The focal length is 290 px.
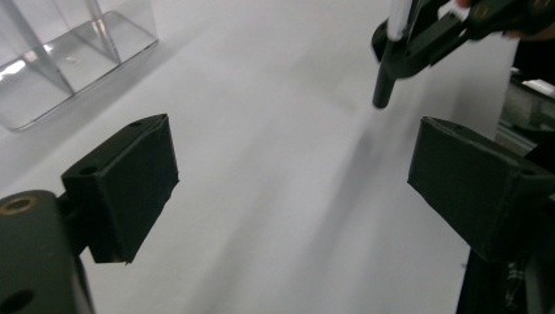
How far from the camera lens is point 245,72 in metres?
0.245

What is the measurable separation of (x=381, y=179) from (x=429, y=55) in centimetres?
9.5

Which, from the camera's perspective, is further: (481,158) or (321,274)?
(321,274)

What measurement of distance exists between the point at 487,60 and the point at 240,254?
13.30 inches

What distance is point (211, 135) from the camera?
0.209 m

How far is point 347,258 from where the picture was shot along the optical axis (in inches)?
7.15

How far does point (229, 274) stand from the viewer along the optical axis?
0.543ft

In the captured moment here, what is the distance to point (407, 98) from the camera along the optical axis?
0.865 feet

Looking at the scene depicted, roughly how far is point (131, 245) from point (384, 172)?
18.9 centimetres

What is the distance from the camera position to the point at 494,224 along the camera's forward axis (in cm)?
6.8

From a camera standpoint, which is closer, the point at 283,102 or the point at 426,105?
the point at 283,102

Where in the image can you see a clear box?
[64,59]

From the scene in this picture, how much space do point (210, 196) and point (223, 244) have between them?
0.105 feet

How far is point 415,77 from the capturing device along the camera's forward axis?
28.2 centimetres

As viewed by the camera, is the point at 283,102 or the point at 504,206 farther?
the point at 283,102

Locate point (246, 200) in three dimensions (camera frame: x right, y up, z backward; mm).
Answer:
(-21, -29, -189)

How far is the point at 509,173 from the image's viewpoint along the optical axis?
6.4cm

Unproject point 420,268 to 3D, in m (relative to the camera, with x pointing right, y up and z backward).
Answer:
(0.094, -0.074, -0.186)
